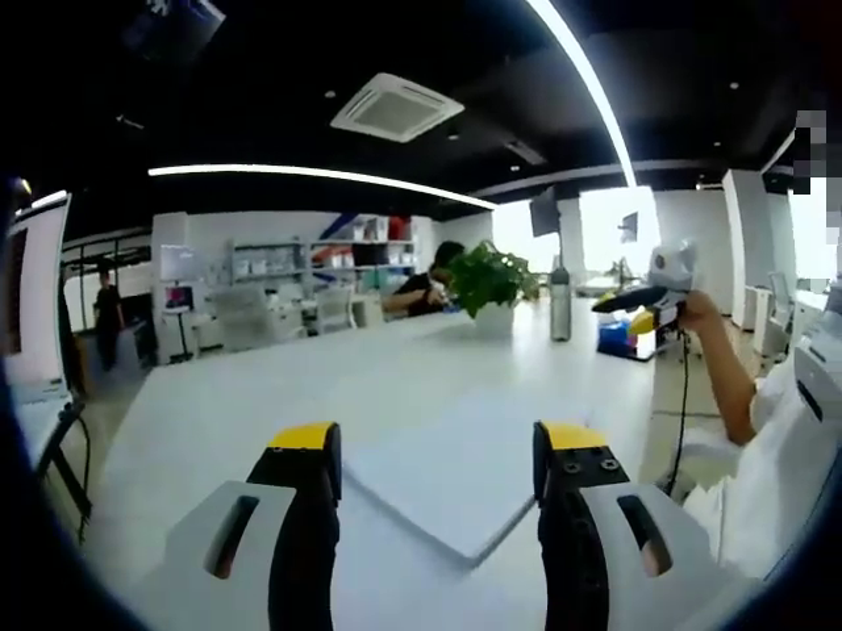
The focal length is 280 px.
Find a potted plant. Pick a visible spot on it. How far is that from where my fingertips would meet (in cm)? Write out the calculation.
Where the fingertips would meet: at (428, 416), depth ≈ 12.4 cm
Potted plant: at (492, 279), depth ≈ 89.1 cm
Ahead = object depth − fingertip depth = 89.1 − 12.4 = 76.7 cm
Right of the fingertips ≈ 19.4 cm
Down from the fingertips ≈ -14.7 cm
Straight-line distance = √(ahead² + right² + down²) = √(76.7² + 19.4² + (-14.7)²) = 80.5 cm
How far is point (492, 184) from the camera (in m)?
5.516
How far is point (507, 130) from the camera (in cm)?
319.8
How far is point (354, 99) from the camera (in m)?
1.789
